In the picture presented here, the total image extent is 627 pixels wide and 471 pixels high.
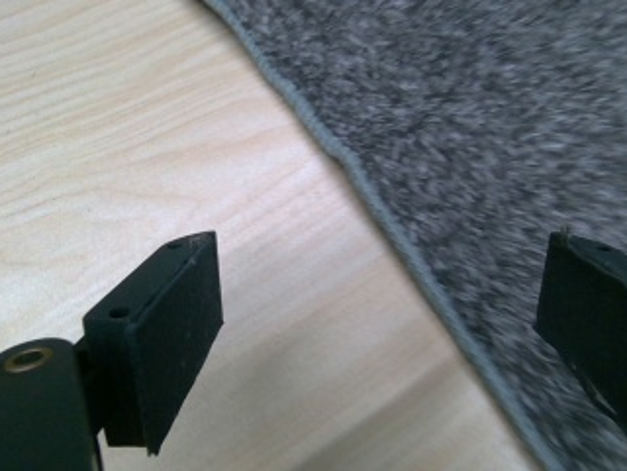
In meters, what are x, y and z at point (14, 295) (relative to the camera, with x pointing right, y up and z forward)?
(-0.090, -0.018, 0.134)

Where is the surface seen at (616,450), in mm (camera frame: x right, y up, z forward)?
(85, -60, 112)

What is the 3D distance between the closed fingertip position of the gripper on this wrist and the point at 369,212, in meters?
0.04

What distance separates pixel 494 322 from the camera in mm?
128

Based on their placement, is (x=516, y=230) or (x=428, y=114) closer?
(x=516, y=230)

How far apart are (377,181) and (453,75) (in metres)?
0.06

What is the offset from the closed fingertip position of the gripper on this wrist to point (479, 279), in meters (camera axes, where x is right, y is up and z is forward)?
(0.036, -0.007, 0.022)

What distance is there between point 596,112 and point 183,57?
170 millimetres

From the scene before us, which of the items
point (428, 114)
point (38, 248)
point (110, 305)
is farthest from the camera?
point (428, 114)

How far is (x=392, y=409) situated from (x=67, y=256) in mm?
111

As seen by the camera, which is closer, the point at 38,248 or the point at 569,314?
the point at 569,314

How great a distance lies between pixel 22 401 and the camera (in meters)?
0.06

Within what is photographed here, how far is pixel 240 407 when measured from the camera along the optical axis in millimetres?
119

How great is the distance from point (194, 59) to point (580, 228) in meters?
0.16

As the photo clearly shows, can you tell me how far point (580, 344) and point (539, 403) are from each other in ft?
0.16

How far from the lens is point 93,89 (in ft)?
0.56

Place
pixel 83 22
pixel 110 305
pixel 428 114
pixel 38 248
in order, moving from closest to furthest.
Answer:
pixel 110 305 → pixel 38 248 → pixel 428 114 → pixel 83 22

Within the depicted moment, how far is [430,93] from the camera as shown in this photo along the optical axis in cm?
16.9

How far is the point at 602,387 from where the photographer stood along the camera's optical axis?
0.07m

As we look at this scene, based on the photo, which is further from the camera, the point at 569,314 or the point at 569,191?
the point at 569,191

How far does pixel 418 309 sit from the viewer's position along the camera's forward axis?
0.430 feet

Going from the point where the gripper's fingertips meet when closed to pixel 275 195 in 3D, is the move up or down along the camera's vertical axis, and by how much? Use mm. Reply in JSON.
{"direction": "up", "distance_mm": 21}

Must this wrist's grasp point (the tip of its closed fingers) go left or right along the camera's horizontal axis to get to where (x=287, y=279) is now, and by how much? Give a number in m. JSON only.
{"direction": "left", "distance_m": 0.026}

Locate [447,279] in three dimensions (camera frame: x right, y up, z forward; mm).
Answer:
(43, -14, 135)

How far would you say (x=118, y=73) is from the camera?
173 millimetres

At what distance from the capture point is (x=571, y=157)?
0.508 ft

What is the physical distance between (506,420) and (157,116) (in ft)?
0.51
